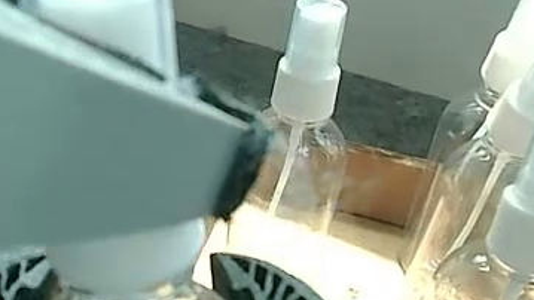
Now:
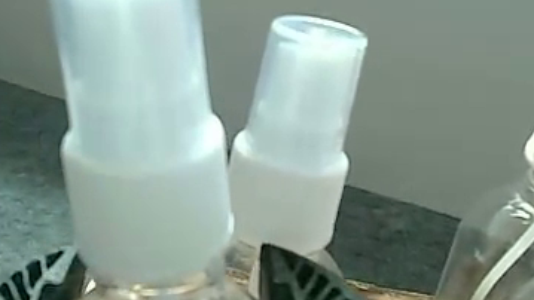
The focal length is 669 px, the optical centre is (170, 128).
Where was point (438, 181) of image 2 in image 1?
[445, 79]
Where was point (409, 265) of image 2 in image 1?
[415, 143]
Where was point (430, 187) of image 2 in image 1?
[439, 84]
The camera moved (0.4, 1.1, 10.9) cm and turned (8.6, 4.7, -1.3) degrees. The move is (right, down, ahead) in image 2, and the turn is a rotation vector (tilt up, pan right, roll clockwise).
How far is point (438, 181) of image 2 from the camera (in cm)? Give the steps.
Same point in image 1: (445, 79)
Lens distortion: small
Without the rotation = (445, 79) rotated by (-8.6, -4.7, 1.3) degrees = (383, 185)
Shift in x = 383 - 438 = -55 px
Pixels from centre = 383 - 170 = 213 px
Depth = (focal length · move right - pixels from centre · move ahead) / shift = (669 · 0.4 - 213 · 10.9) / (-55) = (267.6 - 2321.7) / (-55) = -2054.1 / (-55) = 37.3 cm
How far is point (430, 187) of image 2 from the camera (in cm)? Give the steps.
Same point in image 1: (439, 84)
Lens distortion: small
Without the rotation = (439, 84) rotated by (-8.6, -4.7, 1.3) degrees = (377, 190)
Shift in x = 377 - 430 = -53 px
Pixels from centre = 377 - 170 = 207 px
Depth = (focal length · move right - pixels from centre · move ahead) / shift = (669 · 0.4 - 207 · 10.9) / (-53) = (267.6 - 2256.3) / (-53) = -1988.7 / (-53) = 37.5 cm
